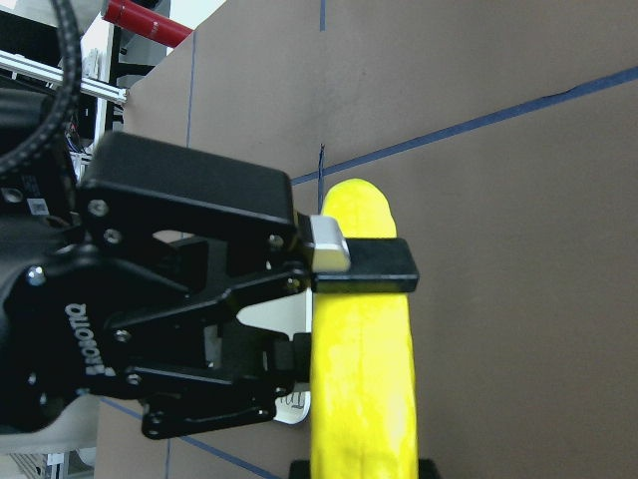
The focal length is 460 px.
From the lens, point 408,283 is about 15.4cm away.
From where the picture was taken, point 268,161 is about 70.5cm away.
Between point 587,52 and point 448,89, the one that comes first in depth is point 587,52.
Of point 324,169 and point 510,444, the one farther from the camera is point 324,169.
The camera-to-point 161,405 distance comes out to 18.4cm.
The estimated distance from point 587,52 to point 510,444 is 33.0cm.
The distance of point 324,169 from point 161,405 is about 45.4cm.
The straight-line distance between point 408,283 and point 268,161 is 57.7cm.
